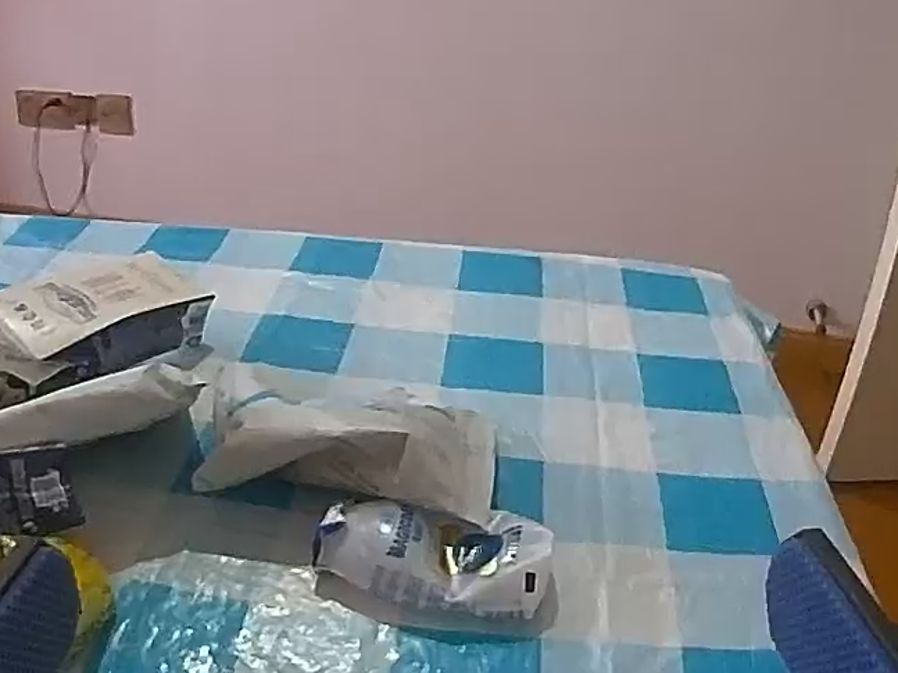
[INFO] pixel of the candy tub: not in frame
